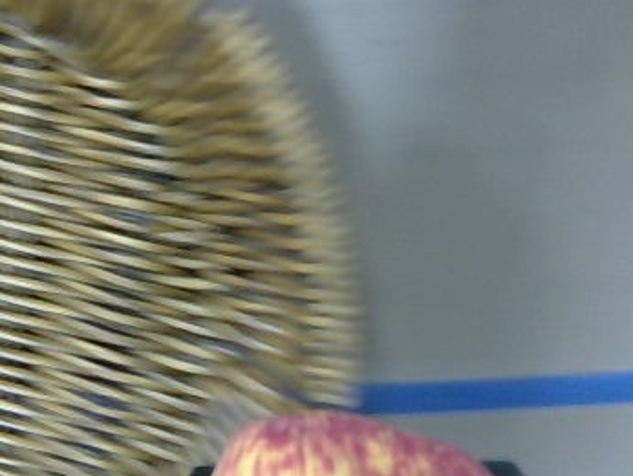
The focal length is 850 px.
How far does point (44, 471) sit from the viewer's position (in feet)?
0.818

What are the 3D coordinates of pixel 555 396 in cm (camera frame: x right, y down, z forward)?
(7.1, 4.7, 25.8)

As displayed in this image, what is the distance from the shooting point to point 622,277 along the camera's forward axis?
252 mm

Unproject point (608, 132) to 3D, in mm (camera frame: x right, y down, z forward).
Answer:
(82, -30, 243)

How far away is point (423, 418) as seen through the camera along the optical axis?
25.8 cm

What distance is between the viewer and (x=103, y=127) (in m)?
0.227

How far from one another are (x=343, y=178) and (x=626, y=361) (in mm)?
101

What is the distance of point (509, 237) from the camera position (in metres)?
0.248

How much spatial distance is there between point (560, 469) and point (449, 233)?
0.268 feet

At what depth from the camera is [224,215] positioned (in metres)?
0.231

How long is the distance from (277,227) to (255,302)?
23mm

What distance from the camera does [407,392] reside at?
257 millimetres

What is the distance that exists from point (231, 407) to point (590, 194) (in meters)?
0.119

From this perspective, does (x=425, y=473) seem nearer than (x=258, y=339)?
Yes

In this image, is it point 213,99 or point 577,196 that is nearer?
point 213,99

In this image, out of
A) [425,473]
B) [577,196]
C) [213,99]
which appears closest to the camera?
[425,473]

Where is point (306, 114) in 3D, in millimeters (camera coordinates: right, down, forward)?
(-3, -35, 239)

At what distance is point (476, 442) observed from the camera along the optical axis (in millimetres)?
260

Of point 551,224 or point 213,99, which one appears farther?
point 551,224

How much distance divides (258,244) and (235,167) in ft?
0.072

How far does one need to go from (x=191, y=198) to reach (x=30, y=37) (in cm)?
6.0

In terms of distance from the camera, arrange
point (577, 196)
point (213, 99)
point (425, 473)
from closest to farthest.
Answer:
point (425, 473) < point (213, 99) < point (577, 196)

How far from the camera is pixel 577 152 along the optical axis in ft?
0.800
